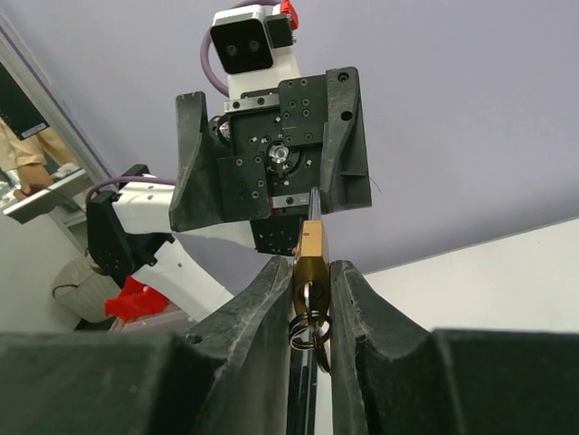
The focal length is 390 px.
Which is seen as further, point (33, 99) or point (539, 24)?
point (33, 99)

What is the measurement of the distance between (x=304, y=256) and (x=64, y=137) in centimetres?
76.9

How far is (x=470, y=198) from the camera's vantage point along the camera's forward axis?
2.498 feet

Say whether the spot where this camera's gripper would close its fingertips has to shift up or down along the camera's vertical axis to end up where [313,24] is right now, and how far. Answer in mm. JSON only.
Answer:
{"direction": "up", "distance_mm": 327}

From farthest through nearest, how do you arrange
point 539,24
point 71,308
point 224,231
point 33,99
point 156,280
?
point 71,308 → point 33,99 → point 539,24 → point 156,280 → point 224,231

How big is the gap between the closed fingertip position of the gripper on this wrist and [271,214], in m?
0.159

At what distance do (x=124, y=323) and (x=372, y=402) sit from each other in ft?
3.777

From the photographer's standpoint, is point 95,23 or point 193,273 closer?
point 193,273

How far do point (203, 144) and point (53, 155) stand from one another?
1363 millimetres

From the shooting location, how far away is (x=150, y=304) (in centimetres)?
104.9

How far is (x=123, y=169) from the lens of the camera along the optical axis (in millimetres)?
802

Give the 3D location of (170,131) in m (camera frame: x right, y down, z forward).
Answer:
(-0.221, -0.161, 0.748)

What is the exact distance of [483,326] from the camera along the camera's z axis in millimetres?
613

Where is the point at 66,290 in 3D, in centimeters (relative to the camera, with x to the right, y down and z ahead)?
(-143.3, 47.0, 261.8)

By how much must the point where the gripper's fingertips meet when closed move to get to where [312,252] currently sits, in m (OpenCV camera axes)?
(-0.001, -0.006, -0.019)

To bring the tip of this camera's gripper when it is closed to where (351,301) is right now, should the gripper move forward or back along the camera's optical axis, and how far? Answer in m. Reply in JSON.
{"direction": "back", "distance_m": 0.054}

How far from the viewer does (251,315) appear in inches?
3.43

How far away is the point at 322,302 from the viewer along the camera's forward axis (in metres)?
0.126

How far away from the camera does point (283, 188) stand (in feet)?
1.006

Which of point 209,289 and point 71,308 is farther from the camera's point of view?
point 71,308

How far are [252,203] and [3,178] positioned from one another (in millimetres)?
3156

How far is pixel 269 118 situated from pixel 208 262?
2.199 feet

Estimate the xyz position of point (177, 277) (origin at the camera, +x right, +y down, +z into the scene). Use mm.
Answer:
(-152, 83, 550)

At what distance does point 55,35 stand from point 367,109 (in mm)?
541

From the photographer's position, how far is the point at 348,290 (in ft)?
0.338

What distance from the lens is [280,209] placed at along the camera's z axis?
0.306m

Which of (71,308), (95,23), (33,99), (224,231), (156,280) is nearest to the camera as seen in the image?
(224,231)
